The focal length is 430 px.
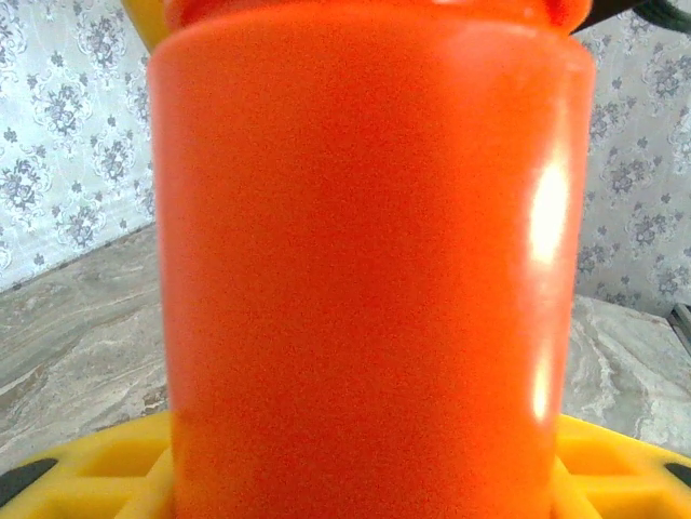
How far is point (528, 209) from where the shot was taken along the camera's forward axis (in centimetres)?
4.5

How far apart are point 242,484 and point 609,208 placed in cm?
68.4

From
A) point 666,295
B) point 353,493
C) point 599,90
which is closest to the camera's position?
point 353,493

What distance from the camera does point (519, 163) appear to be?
4.3cm

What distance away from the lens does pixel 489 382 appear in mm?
47

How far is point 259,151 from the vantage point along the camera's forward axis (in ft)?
0.140

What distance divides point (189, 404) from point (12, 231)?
1.568 ft

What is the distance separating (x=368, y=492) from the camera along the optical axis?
48 millimetres

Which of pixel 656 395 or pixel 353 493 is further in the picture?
pixel 656 395

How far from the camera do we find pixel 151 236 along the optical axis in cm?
55.9

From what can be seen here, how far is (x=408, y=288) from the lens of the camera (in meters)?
0.044

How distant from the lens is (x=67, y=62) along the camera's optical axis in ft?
1.379

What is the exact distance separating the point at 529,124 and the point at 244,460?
49mm

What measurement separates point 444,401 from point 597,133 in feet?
2.138

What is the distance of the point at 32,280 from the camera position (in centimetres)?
43.6

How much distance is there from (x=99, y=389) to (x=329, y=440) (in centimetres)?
35.1

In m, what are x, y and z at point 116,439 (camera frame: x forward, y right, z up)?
(0.069, -0.038, -0.029)

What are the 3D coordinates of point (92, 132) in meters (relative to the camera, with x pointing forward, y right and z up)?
(0.467, -0.288, 0.142)

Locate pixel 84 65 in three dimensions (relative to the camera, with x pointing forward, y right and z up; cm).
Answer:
(43.9, -27.9, 20.4)

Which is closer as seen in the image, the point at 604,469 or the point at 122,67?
the point at 604,469

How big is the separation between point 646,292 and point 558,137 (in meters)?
0.730

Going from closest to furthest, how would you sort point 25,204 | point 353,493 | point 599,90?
point 353,493, point 25,204, point 599,90

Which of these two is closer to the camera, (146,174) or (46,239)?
(46,239)
